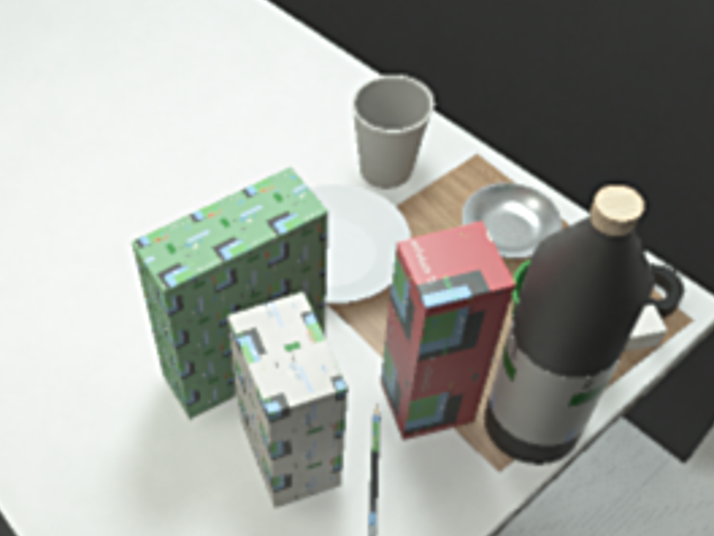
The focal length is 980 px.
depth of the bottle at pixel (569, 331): 75.3 centimeters
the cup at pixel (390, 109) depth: 111.0 centimeters
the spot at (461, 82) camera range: 165.9 centimeters
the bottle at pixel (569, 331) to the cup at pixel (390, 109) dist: 43.5 centimeters
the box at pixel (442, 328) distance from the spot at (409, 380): 8.3 centimeters
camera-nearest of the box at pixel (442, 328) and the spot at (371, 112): the box at pixel (442, 328)
